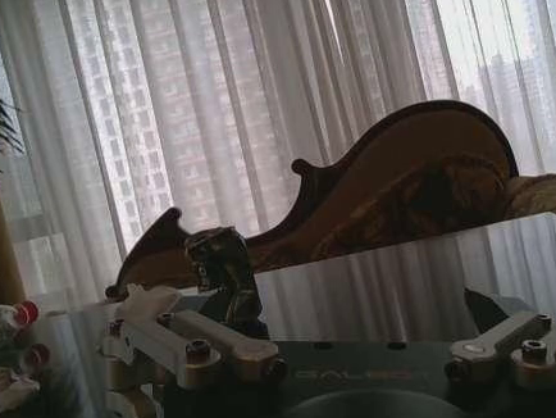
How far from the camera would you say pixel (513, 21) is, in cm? 232 centimetres
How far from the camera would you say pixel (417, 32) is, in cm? 241 centimetres
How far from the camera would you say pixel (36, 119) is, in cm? 272 centimetres
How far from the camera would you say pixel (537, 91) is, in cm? 234 centimetres
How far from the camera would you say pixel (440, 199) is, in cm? 160 centimetres
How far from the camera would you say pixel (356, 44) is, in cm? 246 centimetres
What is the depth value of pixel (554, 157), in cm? 235 centimetres
